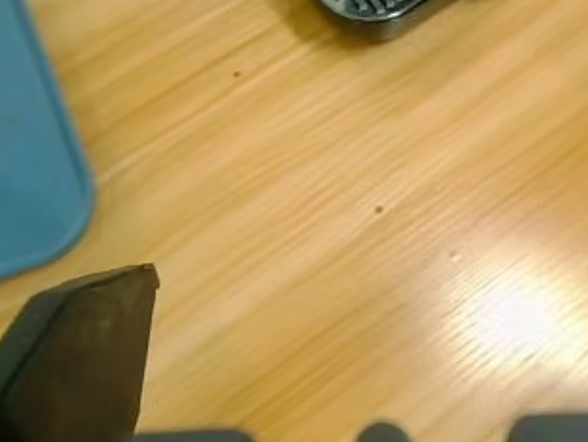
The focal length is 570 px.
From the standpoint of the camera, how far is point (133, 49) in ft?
1.012

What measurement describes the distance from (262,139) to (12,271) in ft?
0.420

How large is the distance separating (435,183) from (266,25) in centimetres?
11.8

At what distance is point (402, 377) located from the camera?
262 millimetres

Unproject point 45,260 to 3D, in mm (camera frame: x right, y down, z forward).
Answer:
(-109, 19, 270)

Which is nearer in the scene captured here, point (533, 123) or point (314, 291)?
point (314, 291)

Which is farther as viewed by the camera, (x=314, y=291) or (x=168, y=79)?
(x=168, y=79)

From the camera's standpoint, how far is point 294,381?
0.262 meters

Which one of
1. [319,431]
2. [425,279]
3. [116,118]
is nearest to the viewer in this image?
[319,431]

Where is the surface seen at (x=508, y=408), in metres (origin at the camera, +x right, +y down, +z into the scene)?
(0.104, 0.090, 0.258)

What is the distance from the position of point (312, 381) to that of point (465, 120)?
0.517 feet

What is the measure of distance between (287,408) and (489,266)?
0.402ft

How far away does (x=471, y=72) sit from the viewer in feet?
1.016

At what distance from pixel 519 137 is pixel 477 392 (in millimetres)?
137

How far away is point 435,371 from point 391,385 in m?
0.023

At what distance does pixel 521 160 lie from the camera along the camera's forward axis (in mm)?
296

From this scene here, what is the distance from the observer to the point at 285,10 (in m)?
0.317

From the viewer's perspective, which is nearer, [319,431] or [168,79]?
[319,431]

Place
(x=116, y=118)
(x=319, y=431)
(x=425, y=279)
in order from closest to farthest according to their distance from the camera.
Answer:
(x=319, y=431), (x=425, y=279), (x=116, y=118)

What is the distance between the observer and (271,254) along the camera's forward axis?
0.280 metres

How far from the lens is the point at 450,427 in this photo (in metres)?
0.255

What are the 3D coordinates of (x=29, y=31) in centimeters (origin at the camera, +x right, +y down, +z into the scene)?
(-12.2, -8.7, 30.1)

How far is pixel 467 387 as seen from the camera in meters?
0.261
